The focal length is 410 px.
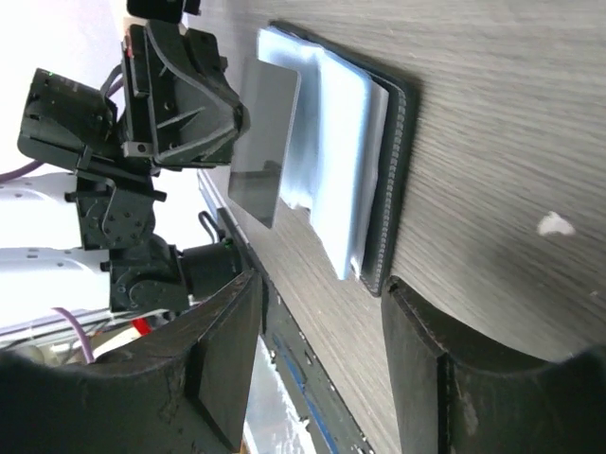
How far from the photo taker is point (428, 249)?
0.525 feet

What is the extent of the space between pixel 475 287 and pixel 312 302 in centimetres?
17.5

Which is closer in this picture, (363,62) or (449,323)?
(449,323)

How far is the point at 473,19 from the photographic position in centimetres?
11.8

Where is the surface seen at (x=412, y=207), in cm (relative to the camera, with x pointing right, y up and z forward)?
(4.5, 0.8, 16.5)

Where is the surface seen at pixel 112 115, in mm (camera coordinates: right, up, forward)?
(-156, 91, 346)

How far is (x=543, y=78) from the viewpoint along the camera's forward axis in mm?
101

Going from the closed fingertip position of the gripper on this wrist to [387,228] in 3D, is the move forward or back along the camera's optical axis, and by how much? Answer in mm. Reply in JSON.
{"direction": "forward", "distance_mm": 26}

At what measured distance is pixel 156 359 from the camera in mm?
71

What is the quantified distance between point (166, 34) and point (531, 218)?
0.274 metres

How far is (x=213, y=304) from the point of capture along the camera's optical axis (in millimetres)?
110

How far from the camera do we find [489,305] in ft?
0.440

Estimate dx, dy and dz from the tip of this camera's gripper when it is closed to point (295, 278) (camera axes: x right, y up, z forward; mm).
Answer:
(-12, -22, 182)

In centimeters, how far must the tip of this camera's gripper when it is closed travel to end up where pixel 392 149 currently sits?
5.9

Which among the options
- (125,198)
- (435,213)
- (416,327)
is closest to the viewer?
(416,327)

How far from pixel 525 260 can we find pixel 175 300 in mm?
393

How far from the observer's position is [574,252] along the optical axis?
102 millimetres

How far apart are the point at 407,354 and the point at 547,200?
56 millimetres

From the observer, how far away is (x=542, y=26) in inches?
3.90

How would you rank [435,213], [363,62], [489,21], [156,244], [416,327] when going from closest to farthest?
1. [416,327]
2. [489,21]
3. [435,213]
4. [363,62]
5. [156,244]

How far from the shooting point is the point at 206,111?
263 millimetres

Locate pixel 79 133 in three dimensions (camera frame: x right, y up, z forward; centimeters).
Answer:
(-17.6, 7.3, 33.3)

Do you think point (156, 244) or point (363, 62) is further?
point (156, 244)

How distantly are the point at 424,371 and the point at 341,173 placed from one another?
0.383 ft

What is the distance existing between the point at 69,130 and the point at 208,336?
30.7 centimetres

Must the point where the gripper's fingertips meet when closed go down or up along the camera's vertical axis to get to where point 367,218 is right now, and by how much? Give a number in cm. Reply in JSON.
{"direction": "up", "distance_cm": 2.4}
